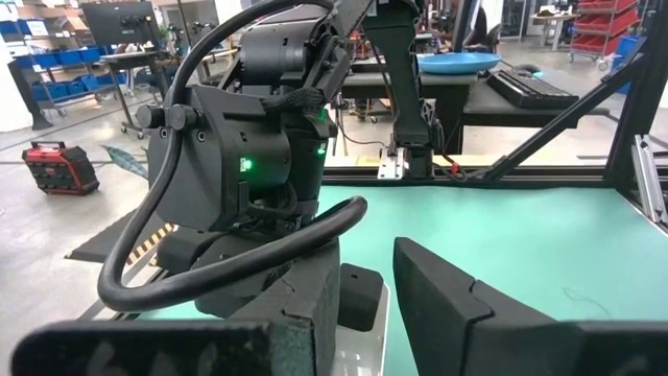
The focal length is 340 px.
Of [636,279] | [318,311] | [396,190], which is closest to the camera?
[318,311]

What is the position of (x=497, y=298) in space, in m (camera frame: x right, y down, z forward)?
(0.032, 0.021, 0.067)

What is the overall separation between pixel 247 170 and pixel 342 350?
10.70 inches

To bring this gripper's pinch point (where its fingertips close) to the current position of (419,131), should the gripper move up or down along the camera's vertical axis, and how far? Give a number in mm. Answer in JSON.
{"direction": "up", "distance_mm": 129}

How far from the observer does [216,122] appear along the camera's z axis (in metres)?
0.181

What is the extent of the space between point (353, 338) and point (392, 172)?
0.451m

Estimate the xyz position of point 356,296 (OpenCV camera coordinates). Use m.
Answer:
(0.015, 0.081, 0.263)

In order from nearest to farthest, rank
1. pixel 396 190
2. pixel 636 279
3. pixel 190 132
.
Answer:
1. pixel 190 132
2. pixel 636 279
3. pixel 396 190

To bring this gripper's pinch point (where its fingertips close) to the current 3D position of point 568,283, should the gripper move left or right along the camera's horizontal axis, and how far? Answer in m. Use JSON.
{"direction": "right", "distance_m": 0.310}

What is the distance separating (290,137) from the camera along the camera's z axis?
0.761ft

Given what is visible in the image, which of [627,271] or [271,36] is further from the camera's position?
[627,271]

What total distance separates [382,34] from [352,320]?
1.196 feet

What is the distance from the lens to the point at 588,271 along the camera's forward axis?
48.0 cm

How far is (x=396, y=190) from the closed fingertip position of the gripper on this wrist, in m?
0.644

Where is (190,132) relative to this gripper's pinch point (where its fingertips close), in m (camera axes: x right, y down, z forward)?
(-0.090, -0.051, 0.073)

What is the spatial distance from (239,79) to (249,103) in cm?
6.0

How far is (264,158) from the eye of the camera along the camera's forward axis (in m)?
0.200

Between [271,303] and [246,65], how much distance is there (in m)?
0.217

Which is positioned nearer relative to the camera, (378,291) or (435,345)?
(435,345)

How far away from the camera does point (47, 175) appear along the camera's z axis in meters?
2.997

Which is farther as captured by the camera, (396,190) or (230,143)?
(396,190)

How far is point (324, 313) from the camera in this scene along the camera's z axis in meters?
0.071

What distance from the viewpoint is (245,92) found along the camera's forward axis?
247 millimetres

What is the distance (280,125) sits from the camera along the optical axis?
21.9 centimetres

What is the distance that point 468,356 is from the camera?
6.1 centimetres

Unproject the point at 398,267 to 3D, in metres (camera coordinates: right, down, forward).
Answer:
(0.018, 0.022, 0.098)

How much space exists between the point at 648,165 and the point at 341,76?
661mm
